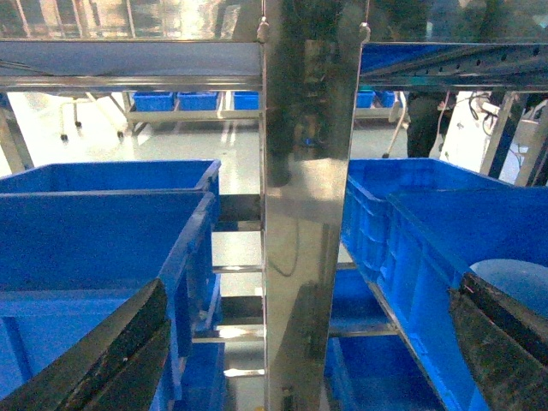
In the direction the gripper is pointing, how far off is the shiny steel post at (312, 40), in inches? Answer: Still 2.7 inches.
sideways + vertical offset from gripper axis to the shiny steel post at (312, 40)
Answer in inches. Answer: You'd move 0.1 inches to the right and 2.4 inches up.
